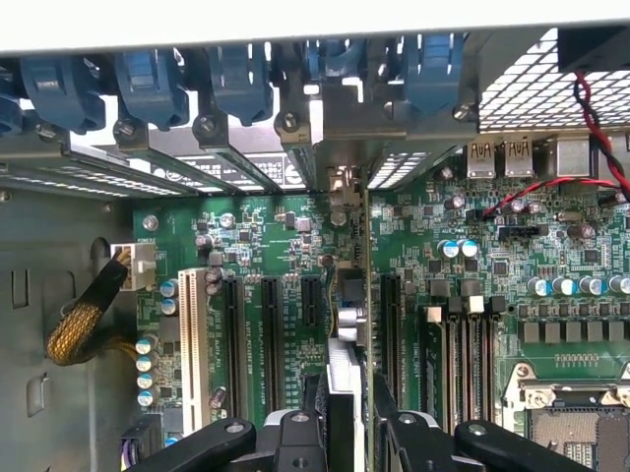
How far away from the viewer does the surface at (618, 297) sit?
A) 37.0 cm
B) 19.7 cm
B

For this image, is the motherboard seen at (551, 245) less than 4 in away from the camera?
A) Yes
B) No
B

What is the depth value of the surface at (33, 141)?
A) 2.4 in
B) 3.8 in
B

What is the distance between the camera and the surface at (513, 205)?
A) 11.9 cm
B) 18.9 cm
B

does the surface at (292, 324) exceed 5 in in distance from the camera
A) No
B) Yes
B

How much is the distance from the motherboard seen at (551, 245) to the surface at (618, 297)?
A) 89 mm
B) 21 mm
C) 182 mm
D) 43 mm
D

